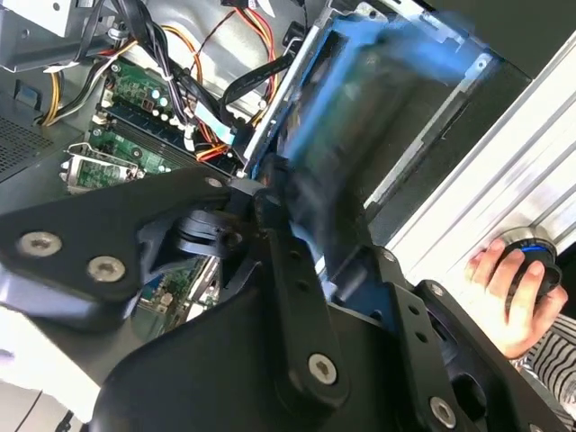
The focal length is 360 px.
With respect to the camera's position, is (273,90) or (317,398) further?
(273,90)

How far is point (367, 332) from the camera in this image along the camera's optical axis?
0.086 meters

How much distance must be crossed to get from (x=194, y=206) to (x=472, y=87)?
157 mm

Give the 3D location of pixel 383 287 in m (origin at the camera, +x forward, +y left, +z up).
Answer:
(0.100, -0.027, -0.021)

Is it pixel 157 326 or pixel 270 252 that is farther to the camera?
pixel 157 326

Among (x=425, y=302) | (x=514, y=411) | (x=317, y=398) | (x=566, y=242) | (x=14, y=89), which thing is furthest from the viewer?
(x=566, y=242)

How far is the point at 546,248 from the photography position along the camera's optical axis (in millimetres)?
395

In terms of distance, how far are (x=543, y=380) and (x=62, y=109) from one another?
0.831 m

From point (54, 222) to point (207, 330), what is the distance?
0.037m

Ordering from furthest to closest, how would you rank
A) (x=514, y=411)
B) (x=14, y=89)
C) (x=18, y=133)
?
(x=14, y=89) → (x=18, y=133) → (x=514, y=411)

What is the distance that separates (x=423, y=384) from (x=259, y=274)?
4.3 cm

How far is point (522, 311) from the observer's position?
1.267ft

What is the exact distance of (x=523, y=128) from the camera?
356mm

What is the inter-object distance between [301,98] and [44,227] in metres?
0.161

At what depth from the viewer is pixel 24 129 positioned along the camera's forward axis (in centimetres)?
33.5

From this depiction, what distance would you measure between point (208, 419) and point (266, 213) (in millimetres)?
66

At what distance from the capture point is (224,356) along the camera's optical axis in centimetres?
6.4

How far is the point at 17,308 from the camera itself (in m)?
0.060

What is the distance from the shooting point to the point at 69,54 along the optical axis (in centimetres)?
25.5

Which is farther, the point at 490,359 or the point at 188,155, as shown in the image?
the point at 188,155

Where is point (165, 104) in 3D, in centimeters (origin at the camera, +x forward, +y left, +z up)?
(34.0, 11.6, 10.5)

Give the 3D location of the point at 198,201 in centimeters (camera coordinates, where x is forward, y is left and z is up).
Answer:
(9.9, 2.4, 0.4)

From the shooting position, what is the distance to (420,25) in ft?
0.553
